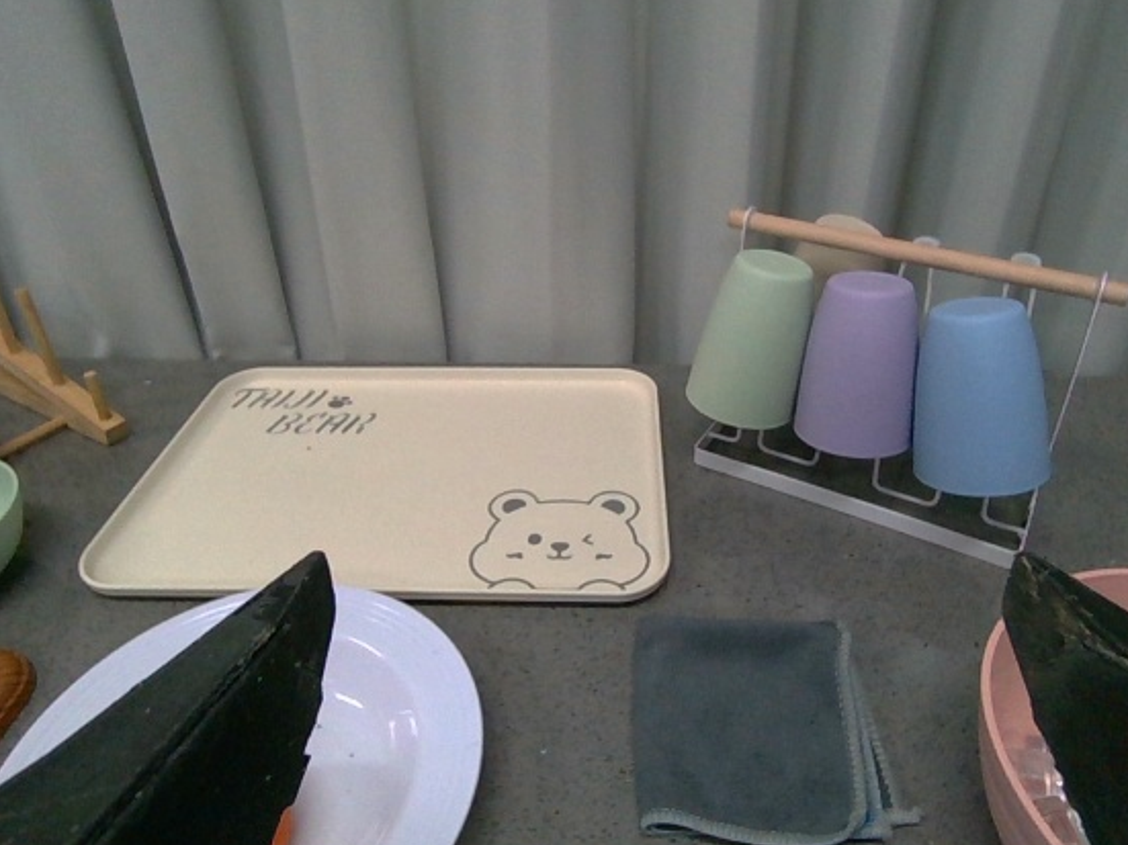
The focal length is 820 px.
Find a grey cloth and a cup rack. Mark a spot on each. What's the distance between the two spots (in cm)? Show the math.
Grey cloth: pixel (760, 753), depth ≈ 39.7 cm
Cup rack: pixel (879, 492), depth ≈ 57.3 cm
Gap in the image plane ≈ 16.1 cm
Depth gap = 57.3 - 39.7 = 17.6 cm
Straight-line distance = sqrt(gap in the image plane^2 + depth gap^2) = sqrt(16.1^2 + 17.6^2) = 23.9 cm
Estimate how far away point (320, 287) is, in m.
0.743
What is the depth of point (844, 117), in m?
0.662
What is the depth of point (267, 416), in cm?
69.6
